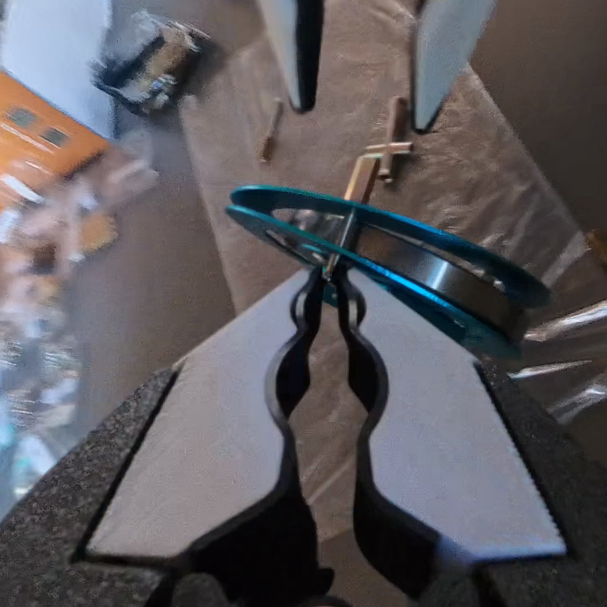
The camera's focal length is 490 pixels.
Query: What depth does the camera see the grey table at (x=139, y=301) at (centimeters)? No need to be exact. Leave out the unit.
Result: 34
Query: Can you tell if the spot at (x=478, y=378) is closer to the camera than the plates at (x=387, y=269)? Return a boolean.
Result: true
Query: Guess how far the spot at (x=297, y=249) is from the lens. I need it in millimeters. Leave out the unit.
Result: 155
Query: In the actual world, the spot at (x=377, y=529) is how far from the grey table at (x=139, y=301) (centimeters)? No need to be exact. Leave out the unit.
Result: 30
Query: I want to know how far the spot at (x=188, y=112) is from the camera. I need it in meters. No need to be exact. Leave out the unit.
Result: 0.37
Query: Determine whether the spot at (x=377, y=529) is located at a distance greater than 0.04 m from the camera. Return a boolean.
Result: true
